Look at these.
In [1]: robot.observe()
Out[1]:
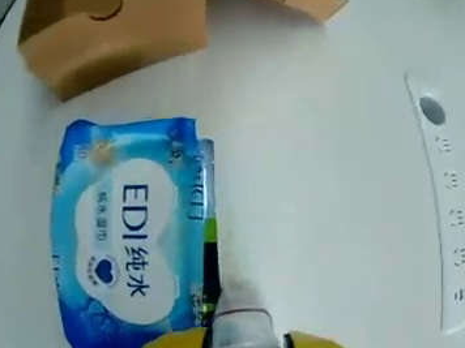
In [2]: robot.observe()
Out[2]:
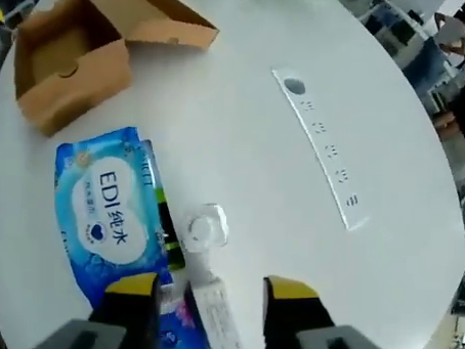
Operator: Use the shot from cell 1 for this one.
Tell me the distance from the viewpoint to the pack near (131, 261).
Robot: 16.5 cm
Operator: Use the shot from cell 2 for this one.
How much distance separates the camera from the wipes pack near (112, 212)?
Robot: 18.8 cm
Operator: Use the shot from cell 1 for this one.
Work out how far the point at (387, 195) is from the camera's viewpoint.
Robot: 22.5 cm
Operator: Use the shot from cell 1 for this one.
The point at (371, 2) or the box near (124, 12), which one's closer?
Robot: the box near (124, 12)
